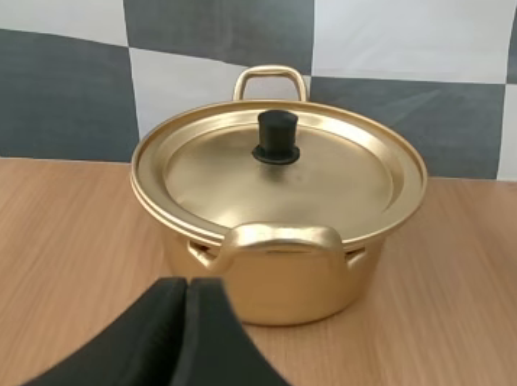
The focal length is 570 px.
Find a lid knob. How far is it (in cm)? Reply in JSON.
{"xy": [275, 148], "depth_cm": 32.2}
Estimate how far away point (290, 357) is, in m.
0.293
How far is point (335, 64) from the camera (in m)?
0.438
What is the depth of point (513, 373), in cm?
28.7
